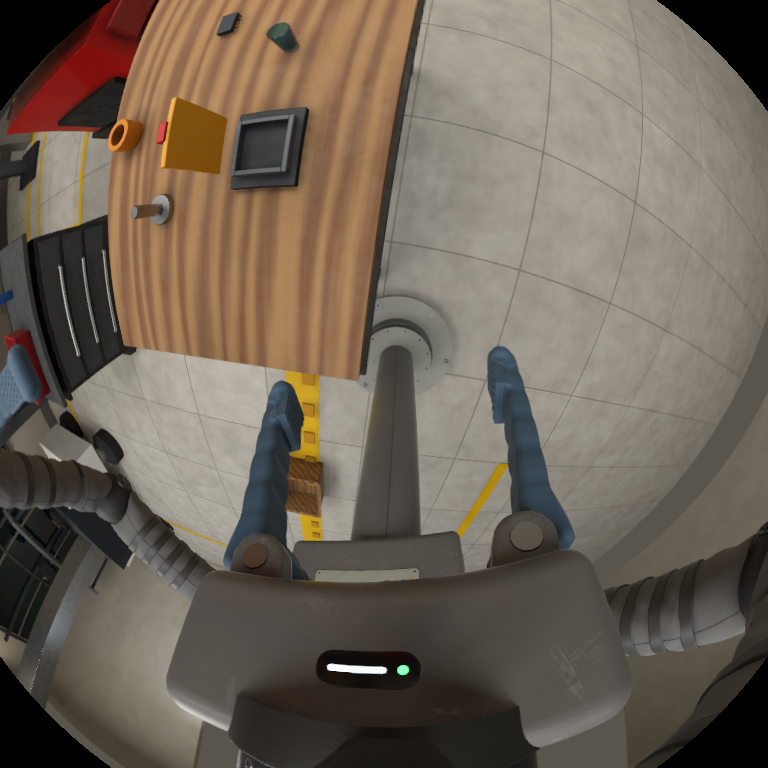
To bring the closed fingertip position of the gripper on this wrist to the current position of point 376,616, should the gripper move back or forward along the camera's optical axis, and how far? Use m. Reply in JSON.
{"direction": "back", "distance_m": 0.135}

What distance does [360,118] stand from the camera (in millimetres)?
274

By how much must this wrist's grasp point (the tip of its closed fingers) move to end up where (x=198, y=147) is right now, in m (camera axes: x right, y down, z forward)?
(-0.230, -0.288, 0.028)

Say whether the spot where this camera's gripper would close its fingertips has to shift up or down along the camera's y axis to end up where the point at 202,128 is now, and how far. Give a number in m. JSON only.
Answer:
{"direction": "up", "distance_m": 0.313}

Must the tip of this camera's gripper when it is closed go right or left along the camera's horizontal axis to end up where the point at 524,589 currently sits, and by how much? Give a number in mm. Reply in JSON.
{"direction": "right", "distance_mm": 23}

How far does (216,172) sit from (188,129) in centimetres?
8.8

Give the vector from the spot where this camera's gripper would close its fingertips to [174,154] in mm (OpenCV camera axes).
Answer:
(-235, -253, -1)

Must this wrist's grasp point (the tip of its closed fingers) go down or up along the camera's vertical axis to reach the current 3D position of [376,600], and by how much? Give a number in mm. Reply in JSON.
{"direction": "down", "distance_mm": 42}

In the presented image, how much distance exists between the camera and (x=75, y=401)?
6.123 ft

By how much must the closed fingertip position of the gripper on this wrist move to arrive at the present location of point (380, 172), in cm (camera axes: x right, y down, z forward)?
(-0.9, -29.5, 14.2)

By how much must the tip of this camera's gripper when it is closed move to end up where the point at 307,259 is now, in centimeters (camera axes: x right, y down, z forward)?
(-12.0, -19.0, 21.5)

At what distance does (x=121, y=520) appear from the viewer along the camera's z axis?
0.314 m

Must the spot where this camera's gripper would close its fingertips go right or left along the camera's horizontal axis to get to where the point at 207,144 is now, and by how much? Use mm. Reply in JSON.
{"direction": "left", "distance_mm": 228}

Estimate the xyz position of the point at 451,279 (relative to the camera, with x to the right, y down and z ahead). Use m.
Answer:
(0.302, -0.468, 1.189)

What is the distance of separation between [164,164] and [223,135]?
0.406ft

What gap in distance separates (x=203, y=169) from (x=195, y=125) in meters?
0.064

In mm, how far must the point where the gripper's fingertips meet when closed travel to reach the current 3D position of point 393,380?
790

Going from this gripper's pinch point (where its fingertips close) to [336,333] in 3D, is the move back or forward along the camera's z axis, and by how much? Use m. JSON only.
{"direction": "forward", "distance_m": 0.277}

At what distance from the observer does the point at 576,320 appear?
1.222m

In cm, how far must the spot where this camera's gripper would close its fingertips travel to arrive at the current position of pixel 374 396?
77.7
